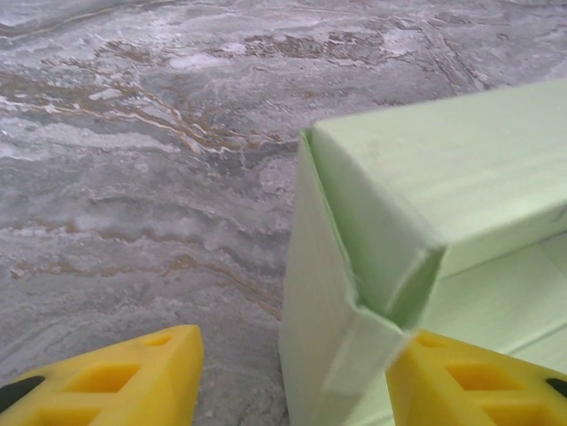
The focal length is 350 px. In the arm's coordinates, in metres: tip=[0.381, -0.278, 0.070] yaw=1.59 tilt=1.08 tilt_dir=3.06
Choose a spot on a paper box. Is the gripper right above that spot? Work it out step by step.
Paper box: at (372, 266)
Where the gripper would land: (292, 344)
Error right in the picture ≈ 0.003 m
Error up in the picture ≈ -0.002 m
Picture right, in the arm's axes = (cos(yaw), sin(yaw)) = (cos(1.59), sin(1.59)) = (-0.019, 1.000)
Picture up, in the arm's axes = (-sin(yaw), cos(yaw)) = (-1.000, -0.019)
Move = error right × picture right + error up × picture up = 0.003 × (-0.019, 1.000) + (-0.002) × (-1.000, -0.019) = (0.002, 0.003) m
Target = tip + move = (0.381, -0.278) + (0.002, 0.003) = (0.383, -0.275) m
Distance to move = √(0.002² + 0.003²) = 0.004 m
Lined up (within 0.02 m)? 0.004 < 0.02, so yes
